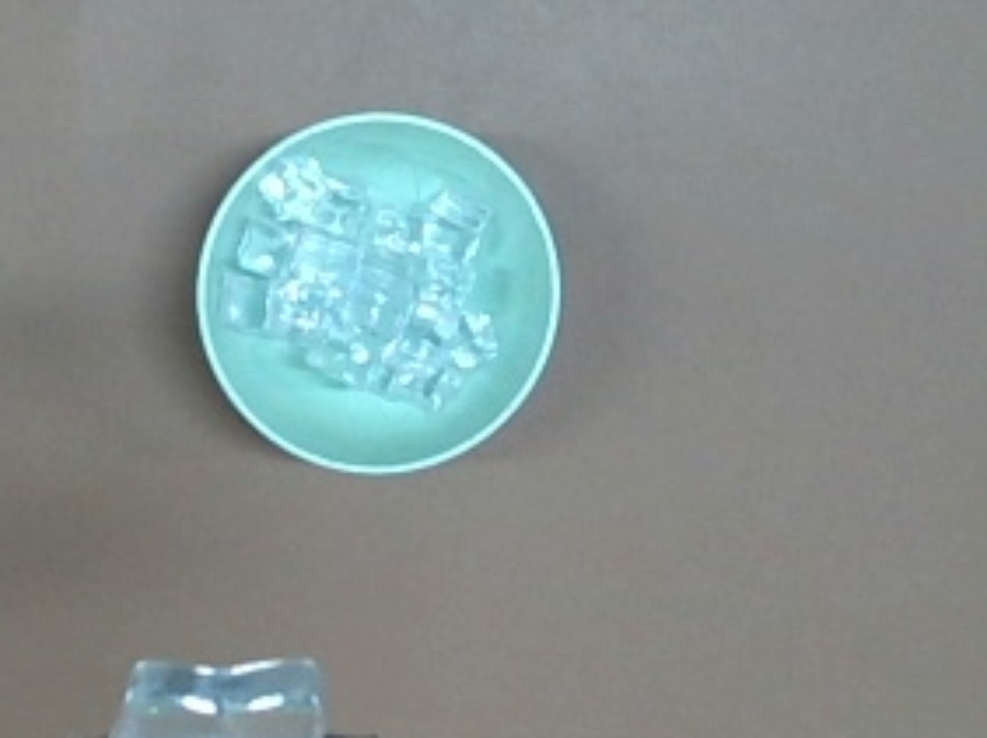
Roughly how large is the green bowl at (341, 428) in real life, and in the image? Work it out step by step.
True size ≈ 13.6 cm
Edges: (197, 293), (558, 293)
Size in pixels = 558 − 197 = 361 px
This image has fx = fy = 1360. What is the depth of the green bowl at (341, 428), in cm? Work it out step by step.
Depth = focal length × true size ÷ size in pixels = 1360 × 13.6 ÷ 361 = 51.2 cm
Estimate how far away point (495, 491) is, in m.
0.57
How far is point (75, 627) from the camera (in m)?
0.57
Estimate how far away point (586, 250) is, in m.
0.56
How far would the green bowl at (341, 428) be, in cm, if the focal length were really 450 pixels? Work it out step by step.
Depth = focal length × true size ÷ size in pixels = 450 × 13.6 ÷ 361 = 17.0 cm
